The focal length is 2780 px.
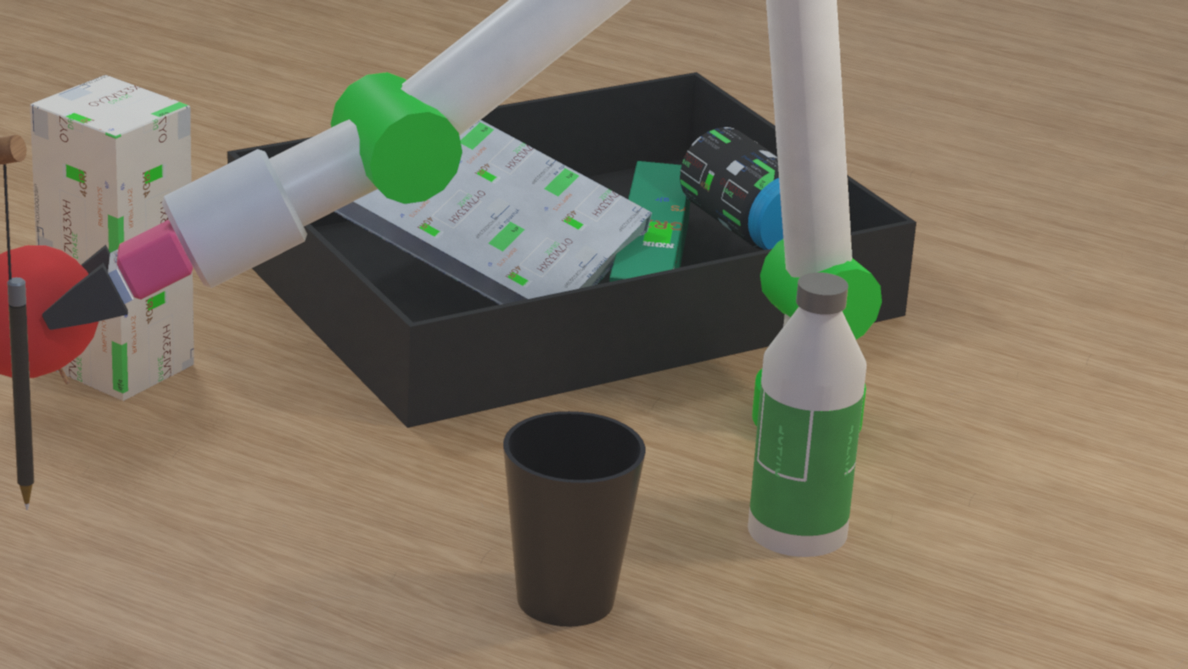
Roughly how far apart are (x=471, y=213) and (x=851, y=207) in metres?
0.288

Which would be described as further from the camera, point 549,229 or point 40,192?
point 549,229

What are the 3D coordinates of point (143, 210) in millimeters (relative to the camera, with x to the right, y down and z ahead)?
(-290, -80, 1789)

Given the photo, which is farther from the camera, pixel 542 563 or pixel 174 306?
pixel 174 306

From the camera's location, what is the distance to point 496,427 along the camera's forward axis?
182.9cm

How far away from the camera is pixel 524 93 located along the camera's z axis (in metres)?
2.333

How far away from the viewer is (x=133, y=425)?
180.6 centimetres

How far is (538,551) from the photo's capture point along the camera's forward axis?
160.0 centimetres

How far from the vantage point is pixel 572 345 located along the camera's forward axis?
1862 mm

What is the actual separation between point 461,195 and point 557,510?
1.418 ft

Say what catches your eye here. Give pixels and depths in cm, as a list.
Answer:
- cup (570, 514): 157.8 cm
- book (509, 222): 194.4 cm

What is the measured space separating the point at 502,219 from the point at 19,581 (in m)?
0.472

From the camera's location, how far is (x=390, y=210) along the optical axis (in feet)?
6.341

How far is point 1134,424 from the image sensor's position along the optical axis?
1880 mm

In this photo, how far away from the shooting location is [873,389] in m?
1.904

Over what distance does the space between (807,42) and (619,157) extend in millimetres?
514

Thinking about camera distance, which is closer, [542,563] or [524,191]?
[542,563]

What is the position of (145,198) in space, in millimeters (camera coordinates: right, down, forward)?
(-288, -88, 1786)
